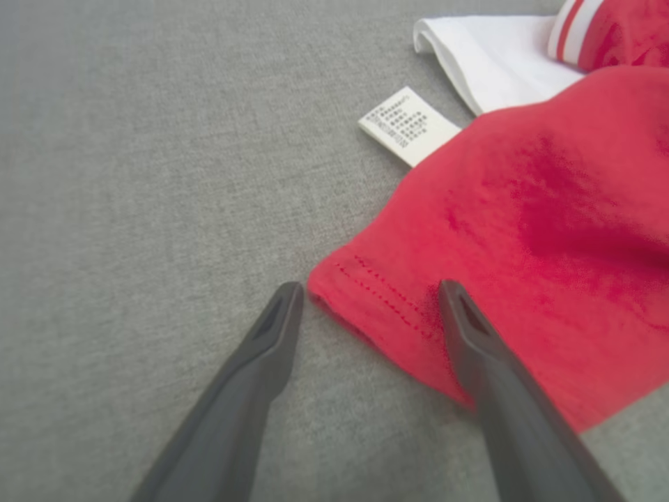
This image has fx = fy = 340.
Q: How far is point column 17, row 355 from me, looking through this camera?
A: 93 mm
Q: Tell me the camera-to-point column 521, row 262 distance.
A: 101 mm
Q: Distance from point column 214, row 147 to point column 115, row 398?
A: 81 mm
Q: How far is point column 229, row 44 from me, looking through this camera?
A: 153 mm
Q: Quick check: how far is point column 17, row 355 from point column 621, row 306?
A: 166 mm
